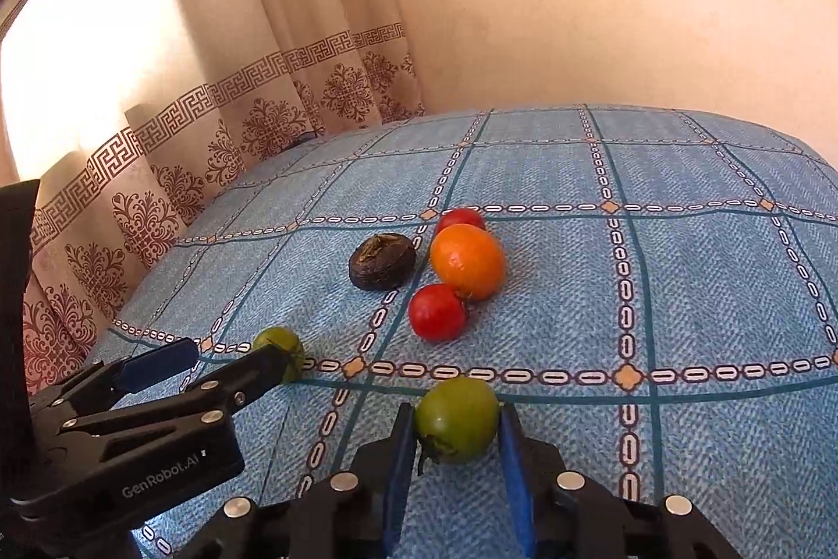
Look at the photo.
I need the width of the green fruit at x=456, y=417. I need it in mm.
around 26 millimetres
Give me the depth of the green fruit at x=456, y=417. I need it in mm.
around 106 millimetres
